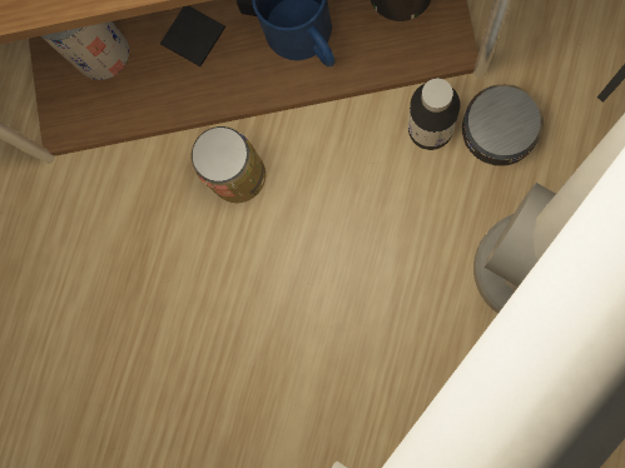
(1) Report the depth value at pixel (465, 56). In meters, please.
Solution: 0.840m
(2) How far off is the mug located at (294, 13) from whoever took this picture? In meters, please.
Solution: 0.864m
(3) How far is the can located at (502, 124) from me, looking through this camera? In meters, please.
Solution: 0.803m
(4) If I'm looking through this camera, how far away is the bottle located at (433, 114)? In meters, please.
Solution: 0.746m
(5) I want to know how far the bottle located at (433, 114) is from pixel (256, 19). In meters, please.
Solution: 0.260m
